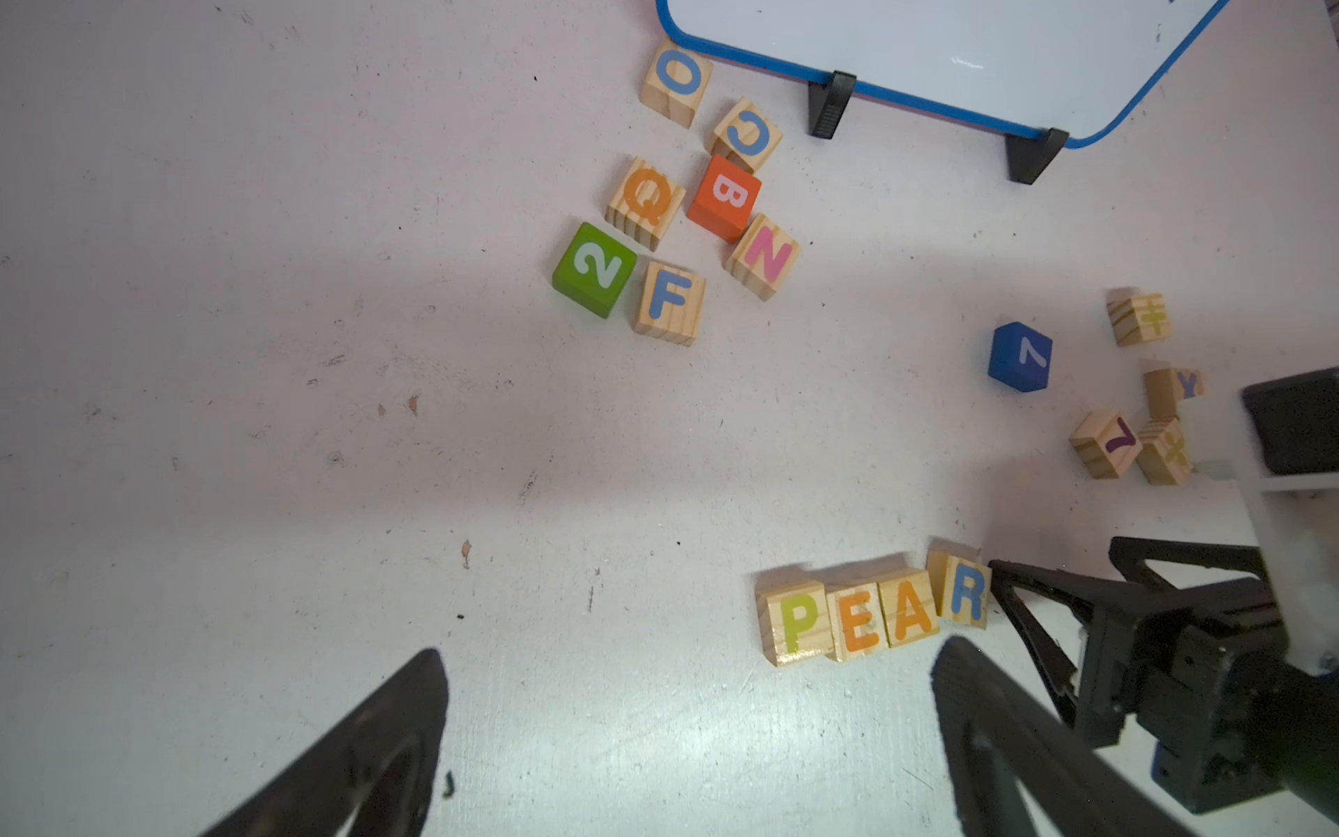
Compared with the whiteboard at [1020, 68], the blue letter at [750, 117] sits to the left in the photo.
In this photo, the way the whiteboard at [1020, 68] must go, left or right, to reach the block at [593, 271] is left.
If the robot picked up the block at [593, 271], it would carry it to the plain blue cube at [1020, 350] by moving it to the right in the frame.
